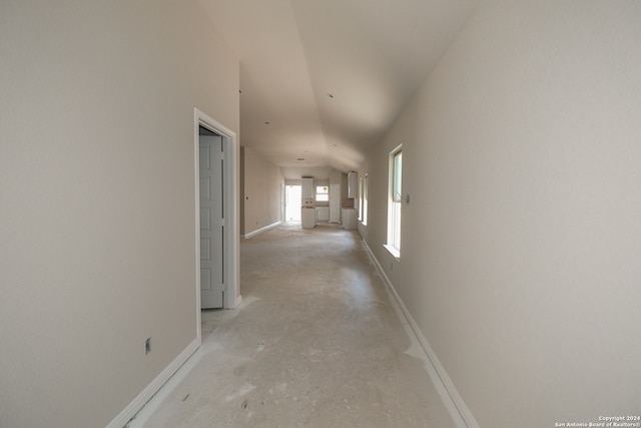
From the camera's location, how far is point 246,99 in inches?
187

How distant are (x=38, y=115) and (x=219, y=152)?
6.77 ft

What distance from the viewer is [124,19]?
1594 mm

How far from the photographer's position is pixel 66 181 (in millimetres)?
1274

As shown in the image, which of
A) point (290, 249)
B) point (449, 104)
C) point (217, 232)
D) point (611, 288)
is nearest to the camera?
point (611, 288)

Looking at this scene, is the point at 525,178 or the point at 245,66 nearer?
the point at 525,178

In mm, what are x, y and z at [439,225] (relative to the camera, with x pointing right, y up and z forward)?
(892, -83, 2250)

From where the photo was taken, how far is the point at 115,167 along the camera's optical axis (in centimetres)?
156

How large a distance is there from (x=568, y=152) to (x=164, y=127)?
7.04ft

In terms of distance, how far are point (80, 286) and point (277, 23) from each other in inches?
98.4

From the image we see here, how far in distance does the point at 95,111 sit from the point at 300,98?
3515mm

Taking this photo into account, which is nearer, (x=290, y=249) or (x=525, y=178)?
(x=525, y=178)

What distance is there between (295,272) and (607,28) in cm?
479

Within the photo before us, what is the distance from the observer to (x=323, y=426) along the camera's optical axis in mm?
1675

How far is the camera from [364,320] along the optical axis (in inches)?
126

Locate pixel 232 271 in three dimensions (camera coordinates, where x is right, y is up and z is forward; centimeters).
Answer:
(-98, -64, 335)

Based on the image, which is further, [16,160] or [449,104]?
[449,104]

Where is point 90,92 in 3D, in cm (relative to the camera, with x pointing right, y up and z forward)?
(-106, 56, 138)

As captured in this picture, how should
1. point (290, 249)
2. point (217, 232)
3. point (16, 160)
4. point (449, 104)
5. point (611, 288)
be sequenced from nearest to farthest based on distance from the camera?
point (611, 288)
point (16, 160)
point (449, 104)
point (217, 232)
point (290, 249)

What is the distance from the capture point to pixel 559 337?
1004 mm

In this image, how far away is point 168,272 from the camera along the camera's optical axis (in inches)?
82.0

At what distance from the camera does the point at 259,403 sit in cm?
187

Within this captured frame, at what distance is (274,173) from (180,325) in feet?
36.9
